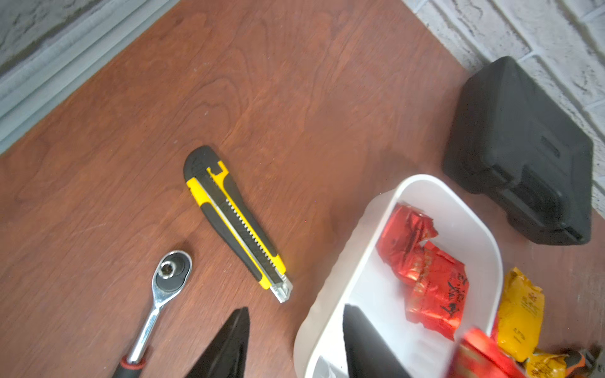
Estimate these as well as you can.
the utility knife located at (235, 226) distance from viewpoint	20.6 centimeters.
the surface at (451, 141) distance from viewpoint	33.5 centimeters.
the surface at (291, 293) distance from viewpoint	22.7 centimeters.
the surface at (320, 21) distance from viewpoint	30.3 centimeters.
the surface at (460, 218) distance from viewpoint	24.9 centimeters.
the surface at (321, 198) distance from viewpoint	25.5 centimeters.
